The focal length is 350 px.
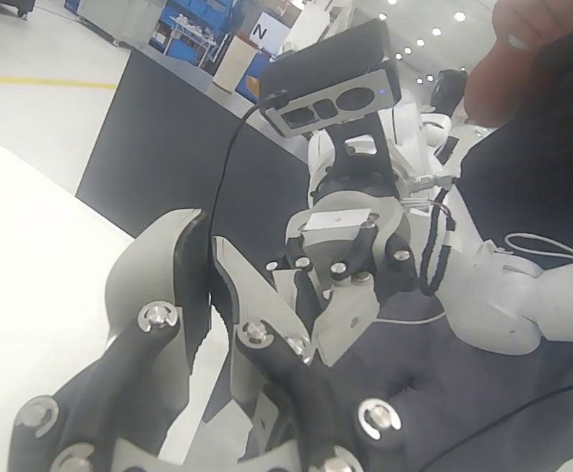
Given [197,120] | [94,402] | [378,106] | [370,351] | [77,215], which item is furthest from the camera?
[197,120]

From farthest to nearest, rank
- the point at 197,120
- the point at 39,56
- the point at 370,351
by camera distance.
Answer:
the point at 39,56, the point at 197,120, the point at 370,351

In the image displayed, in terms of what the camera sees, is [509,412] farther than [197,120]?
No

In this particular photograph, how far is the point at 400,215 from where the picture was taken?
222 mm

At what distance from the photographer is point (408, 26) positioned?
21.580 feet

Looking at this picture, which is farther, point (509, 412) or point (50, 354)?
point (509, 412)

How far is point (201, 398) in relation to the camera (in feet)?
1.436

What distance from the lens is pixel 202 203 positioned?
2.741ft

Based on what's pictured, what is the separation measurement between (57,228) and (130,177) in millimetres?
357

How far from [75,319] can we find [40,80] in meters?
2.928

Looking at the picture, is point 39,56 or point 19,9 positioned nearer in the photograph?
point 39,56

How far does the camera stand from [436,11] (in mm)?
6446

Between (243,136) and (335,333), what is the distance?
673 mm

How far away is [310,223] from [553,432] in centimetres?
46.5

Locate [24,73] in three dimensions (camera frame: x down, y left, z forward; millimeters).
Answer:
(-1277, 2000, 2308)

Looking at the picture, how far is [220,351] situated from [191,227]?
17.97 inches

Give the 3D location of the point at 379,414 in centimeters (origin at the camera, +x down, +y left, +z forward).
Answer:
(3.9, -2.0, 7.9)

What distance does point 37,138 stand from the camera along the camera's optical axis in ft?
5.969

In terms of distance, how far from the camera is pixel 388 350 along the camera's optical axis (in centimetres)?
63.8

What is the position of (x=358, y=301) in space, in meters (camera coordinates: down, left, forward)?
(0.033, -0.035, 0.183)

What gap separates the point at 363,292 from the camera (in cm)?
18.5

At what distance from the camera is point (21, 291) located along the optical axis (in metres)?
0.377

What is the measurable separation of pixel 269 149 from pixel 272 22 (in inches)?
243.36
